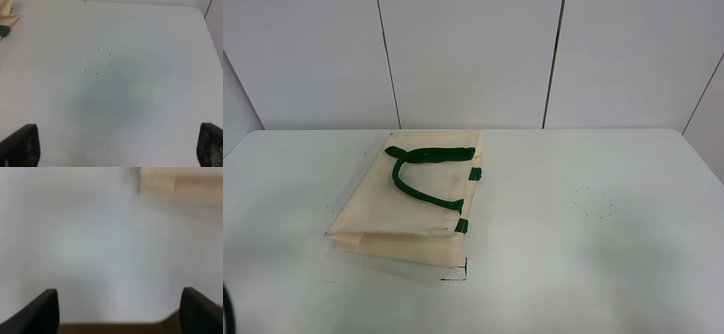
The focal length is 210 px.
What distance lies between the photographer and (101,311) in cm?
31.7

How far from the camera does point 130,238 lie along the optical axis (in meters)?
0.339

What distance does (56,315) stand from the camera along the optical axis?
12.1cm

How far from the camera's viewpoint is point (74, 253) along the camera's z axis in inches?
13.13

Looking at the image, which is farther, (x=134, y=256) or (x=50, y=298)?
(x=134, y=256)

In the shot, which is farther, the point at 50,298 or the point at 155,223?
the point at 155,223

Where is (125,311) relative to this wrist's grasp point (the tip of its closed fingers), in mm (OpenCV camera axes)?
(15, 60, 194)

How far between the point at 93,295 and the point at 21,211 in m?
0.178

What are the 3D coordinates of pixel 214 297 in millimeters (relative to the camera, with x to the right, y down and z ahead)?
(154, 70, 326)

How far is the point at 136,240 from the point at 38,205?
16.9cm

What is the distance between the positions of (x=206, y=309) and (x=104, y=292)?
23.8 centimetres

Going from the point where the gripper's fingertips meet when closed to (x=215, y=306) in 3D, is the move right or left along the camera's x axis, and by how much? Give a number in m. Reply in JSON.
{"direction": "right", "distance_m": 0.043}

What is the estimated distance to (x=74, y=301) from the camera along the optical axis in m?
0.320

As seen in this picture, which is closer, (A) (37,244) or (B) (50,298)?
(B) (50,298)

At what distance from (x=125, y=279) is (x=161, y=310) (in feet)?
0.229

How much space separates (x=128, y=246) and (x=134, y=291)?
71 mm

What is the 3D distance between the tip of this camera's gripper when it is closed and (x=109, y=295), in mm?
202

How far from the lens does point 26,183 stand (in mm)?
353

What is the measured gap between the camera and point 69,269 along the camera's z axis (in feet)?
1.079

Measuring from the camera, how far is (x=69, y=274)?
0.328 metres

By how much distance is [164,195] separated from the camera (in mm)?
345

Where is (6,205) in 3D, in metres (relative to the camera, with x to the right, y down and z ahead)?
(-0.174, -0.075, 0.347)

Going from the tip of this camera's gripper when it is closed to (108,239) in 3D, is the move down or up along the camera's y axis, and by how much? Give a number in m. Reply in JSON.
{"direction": "up", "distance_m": 0.050}

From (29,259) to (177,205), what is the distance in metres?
0.254

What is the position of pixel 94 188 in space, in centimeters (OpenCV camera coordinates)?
(-3.1, -10.5, 35.2)
